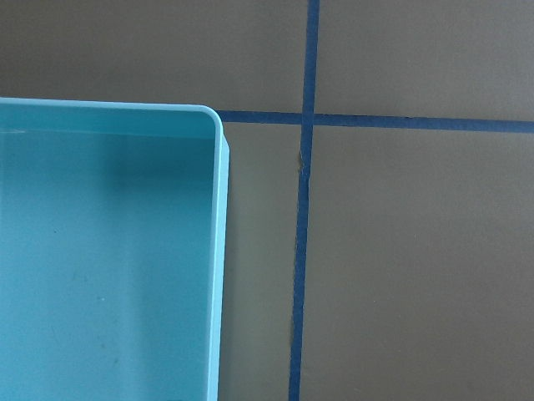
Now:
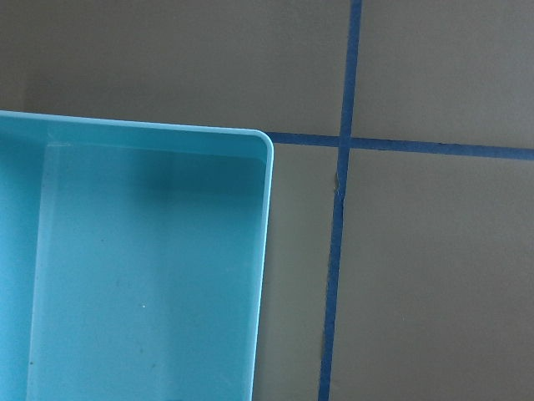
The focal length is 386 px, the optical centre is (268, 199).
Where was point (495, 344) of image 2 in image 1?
[467, 323]
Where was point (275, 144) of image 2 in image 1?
[234, 124]
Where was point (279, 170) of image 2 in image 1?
[240, 151]
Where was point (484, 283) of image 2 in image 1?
[455, 261]
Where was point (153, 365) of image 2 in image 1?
[116, 360]
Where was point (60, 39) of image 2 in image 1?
[0, 17]
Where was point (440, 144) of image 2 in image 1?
[406, 118]
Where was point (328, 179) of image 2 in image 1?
[292, 158]
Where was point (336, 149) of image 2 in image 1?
[299, 126]
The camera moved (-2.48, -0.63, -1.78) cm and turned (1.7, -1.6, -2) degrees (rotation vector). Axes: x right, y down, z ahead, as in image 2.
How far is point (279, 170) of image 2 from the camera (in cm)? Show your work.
In image 1: (240, 151)
Lens distortion: small
Without the rotation = (240, 151) rotated by (-1.7, 1.6, 2) degrees = (252, 162)
Parallax in x = 252 − 279 = -27 px
Pixels from centre = 252 − 268 = -16 px
Depth = (focal length × move right − pixels from centre × move ahead) ÷ parallax = (386 × (-2.48) − (-16) × (-1.78)) ÷ (-27) = (-957.28 − 28.48) ÷ (-27) = -985.76 ÷ (-27) = 36.5 cm
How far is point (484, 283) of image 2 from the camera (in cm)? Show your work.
In image 1: (455, 261)
Lens distortion: small
Without the rotation = (455, 261) rotated by (-1.7, 1.6, 2) degrees = (467, 281)
Parallax in x = 467 − 484 = -17 px
Pixels from centre = 467 − 268 = 199 px
Depth = (focal length × move right − pixels from centre × move ahead) ÷ parallax = (386 × (-2.48) − 199 × (-1.78)) ÷ (-17) = (-957.28 − (-354.22)) ÷ (-17) = -603.06 ÷ (-17) = 35.5 cm
